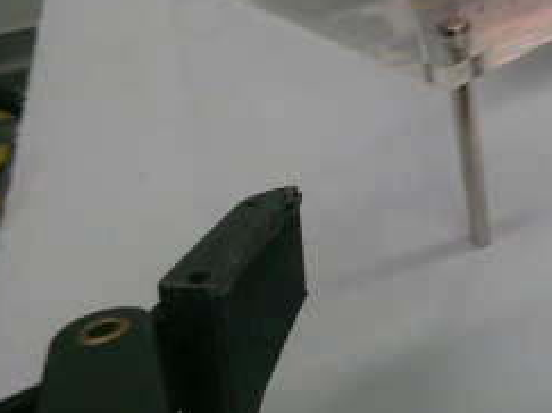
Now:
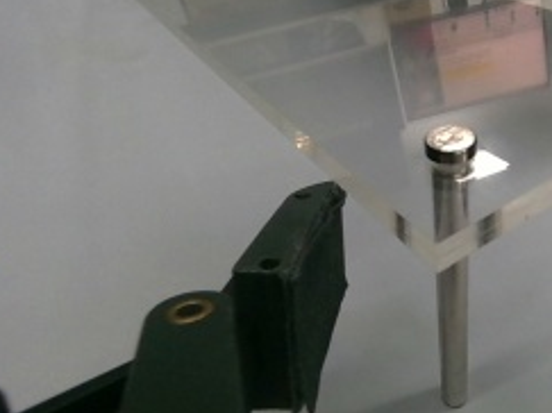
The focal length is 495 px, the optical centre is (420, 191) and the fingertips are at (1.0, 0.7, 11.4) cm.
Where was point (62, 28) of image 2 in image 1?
[157, 19]
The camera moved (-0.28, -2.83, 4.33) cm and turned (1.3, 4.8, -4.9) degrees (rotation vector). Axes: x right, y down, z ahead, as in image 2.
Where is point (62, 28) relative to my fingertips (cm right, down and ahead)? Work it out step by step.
Match in image 1: (157, 19)
Lens distortion: small
Without the rotation = (157, 19) rotated by (-1.3, -4.8, 4.9) degrees = (120, -1)
Shift in x = 120 − 62 = 58 px
Pixels from centre = 120 − 420 = -300 px
Depth = (focal length × move right − pixels from centre × move ahead) / shift = (495 × (-0.28) − (-300) × 4.33) / 58 = (-138.6 − (-1299)) / 58 = 1160.4 / 58 = 20.0 cm
Right of the camera ≈ -14.7 cm
Down from the camera ≈ -6.7 cm
From the fingertips = (right, down, depth) − fingertips = (-14.7, -6.7, 20.0) − (1.0, 0.7, 11.4) = (-15.7, -7.4, 8.6) cm
Between the fingers? no
